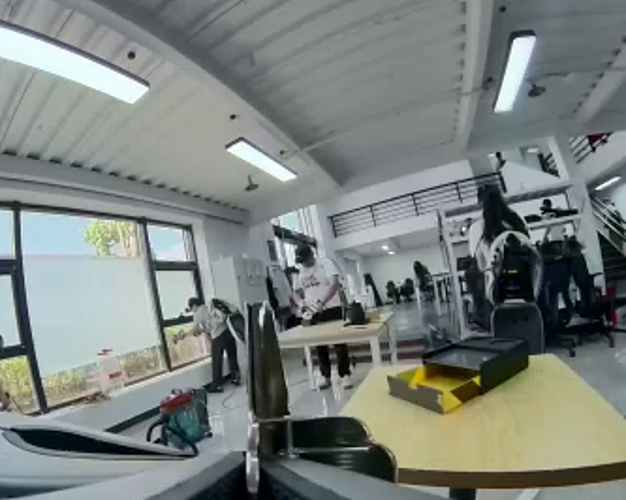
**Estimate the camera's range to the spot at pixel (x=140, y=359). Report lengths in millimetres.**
Approx. 8631 millimetres.

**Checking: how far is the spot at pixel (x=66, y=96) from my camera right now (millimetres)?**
Approx. 4884 millimetres.

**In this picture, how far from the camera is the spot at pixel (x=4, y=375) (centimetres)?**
Approx. 454.2 centimetres.

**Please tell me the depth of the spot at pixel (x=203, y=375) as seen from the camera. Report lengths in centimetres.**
Approx. 970.6 centimetres.

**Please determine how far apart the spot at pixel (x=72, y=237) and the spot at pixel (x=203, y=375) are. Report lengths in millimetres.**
Approx. 7090 millimetres.

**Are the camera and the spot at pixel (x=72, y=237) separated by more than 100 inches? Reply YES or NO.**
YES.

